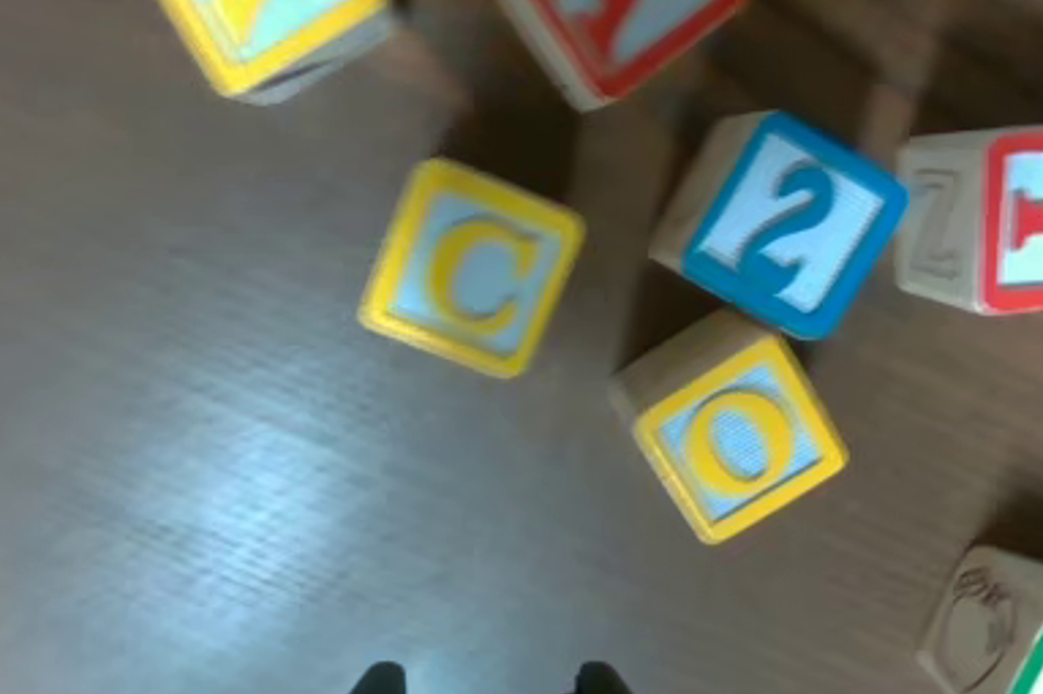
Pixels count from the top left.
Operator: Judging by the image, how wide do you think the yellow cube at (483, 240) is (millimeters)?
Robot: 30 mm
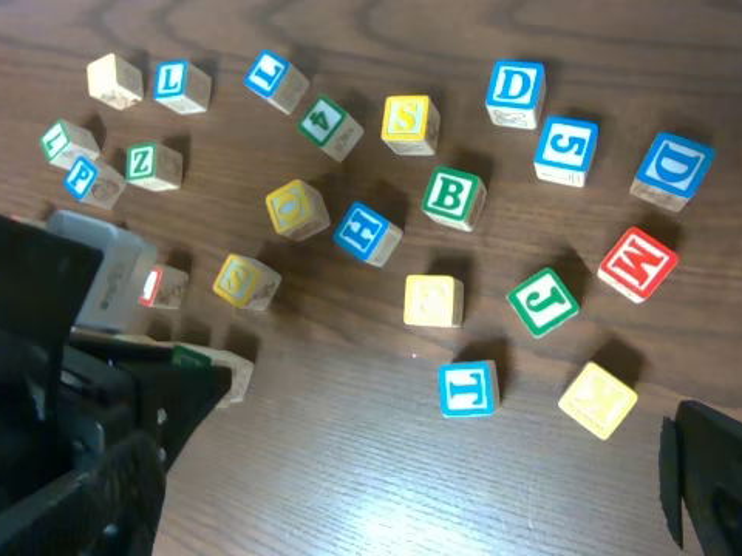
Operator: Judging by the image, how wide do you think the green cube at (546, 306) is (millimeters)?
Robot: 30 mm
